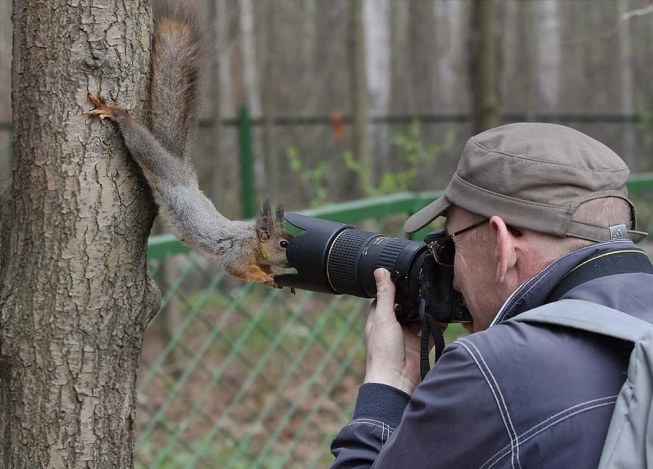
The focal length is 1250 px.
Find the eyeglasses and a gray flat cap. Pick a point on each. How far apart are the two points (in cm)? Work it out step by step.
Eyeglasses: pixel (449, 246), depth: about 149.3 cm
Gray flat cap: pixel (533, 179), depth: about 136.0 cm
Difference in the image plane: about 10.8 cm
Depth difference = 149.3 - 136.0 = 13.3 cm
Straight-line distance = sqrt(difference in the image plane^2 + depth difference^2) = sqrt(10.8^2 + 13.3^2) = 17.1 cm
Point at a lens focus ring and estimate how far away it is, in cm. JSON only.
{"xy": [345, 259], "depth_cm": 158.2}
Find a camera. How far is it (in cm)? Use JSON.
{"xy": [360, 260], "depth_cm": 156.9}
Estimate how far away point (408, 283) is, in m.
1.526
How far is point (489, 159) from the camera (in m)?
1.387
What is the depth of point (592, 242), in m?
1.359
